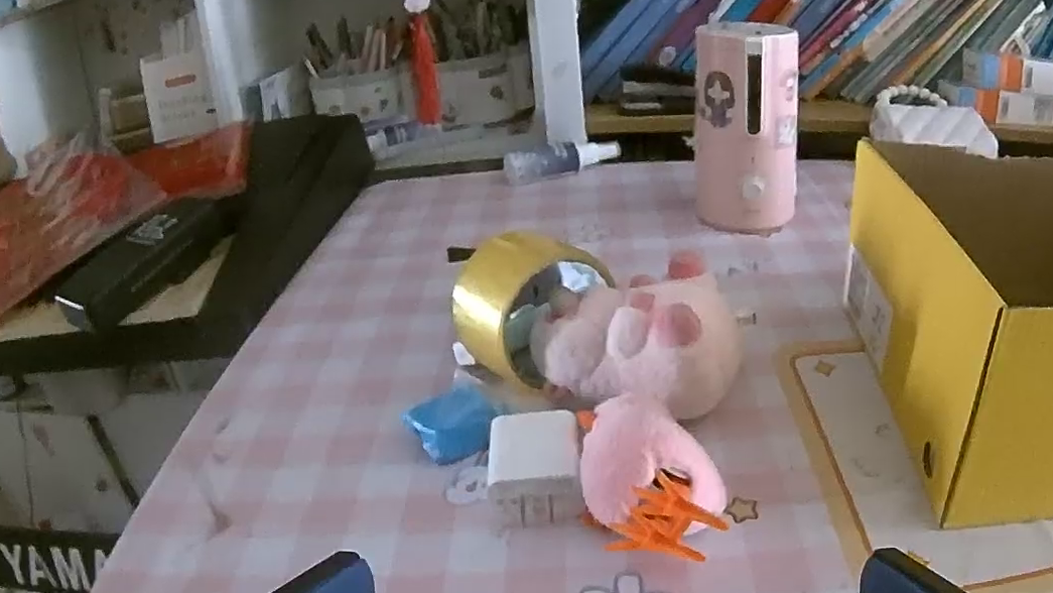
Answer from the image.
If a horizontal line swept down the image from its top edge, which would it touch first, the blue packet seen at (451, 424) or the gold tape roll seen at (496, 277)? the gold tape roll
Going left to right through the image, is the gold tape roll the first of the pink plush pig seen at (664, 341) and the gold tape roll you would count? yes
From the camera's view, the space between the pink plush pig and the blue packet seen at (451, 424) lies on which side of the blue packet seen at (451, 424), right or left? right
